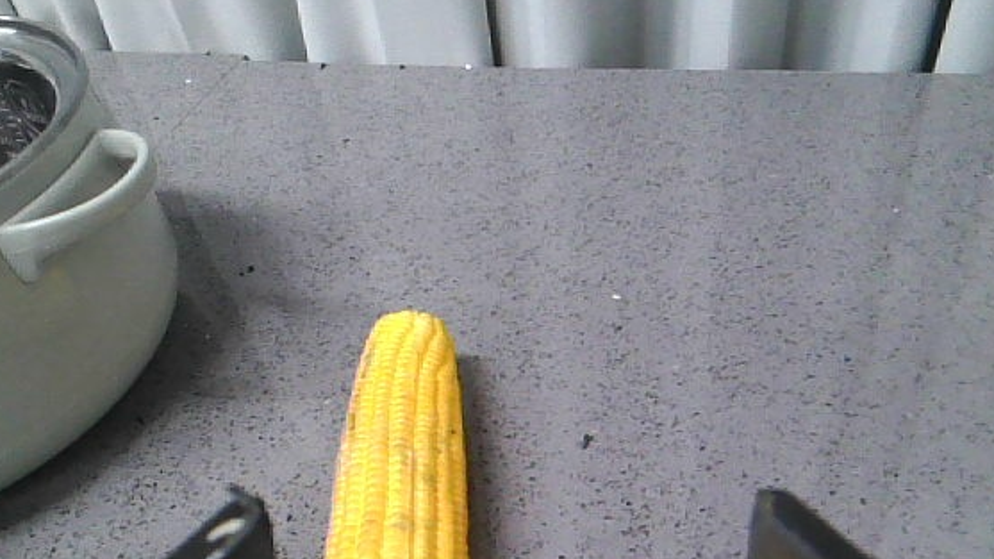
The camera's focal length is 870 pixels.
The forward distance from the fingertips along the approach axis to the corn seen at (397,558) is 5.6 in.
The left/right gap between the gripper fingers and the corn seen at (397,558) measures 1.4 in left.
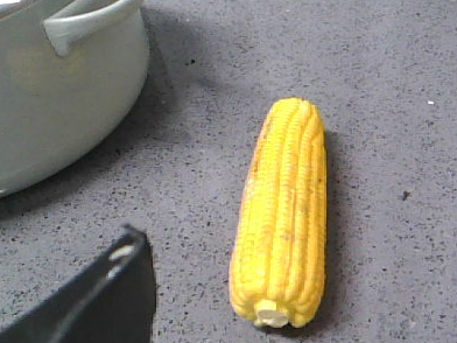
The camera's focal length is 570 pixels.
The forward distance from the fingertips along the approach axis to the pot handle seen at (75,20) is 8.9 in.
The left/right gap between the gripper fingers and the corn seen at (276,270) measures 0.5 in left.
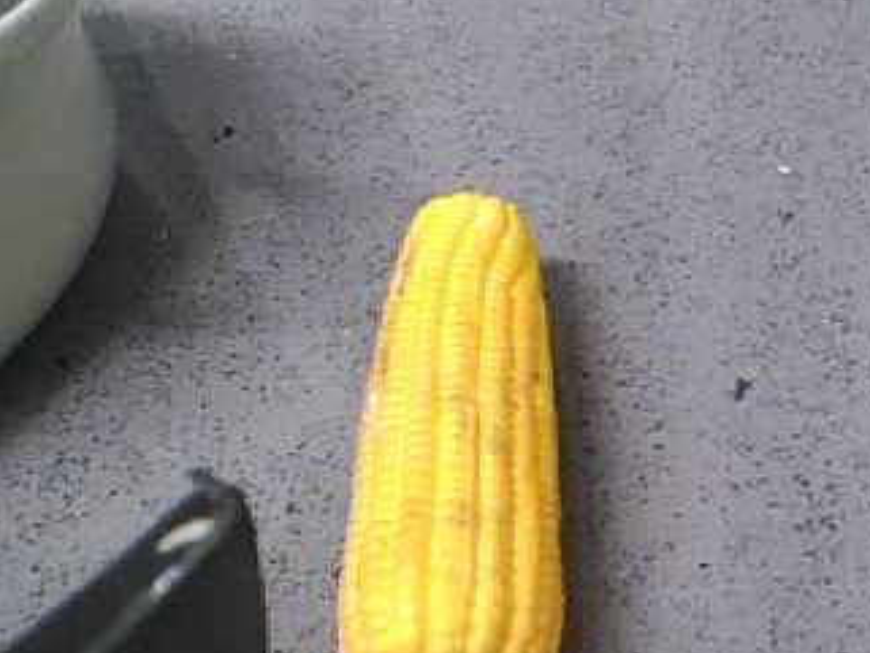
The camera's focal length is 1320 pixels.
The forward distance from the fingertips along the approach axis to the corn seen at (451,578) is 5.6 in.
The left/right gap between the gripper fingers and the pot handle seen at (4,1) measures 6.3 in left.
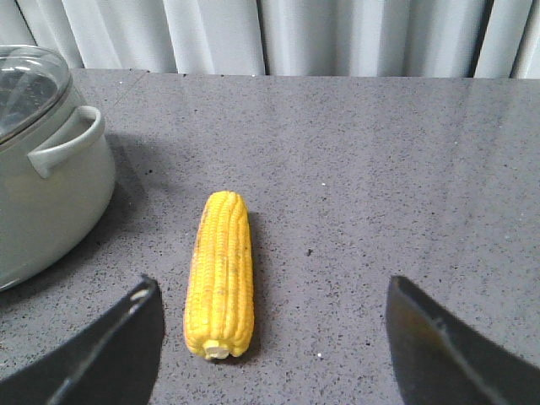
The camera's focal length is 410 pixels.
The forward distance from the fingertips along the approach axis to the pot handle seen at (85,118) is 10.6 in.
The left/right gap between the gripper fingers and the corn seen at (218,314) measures 1.4 in left.
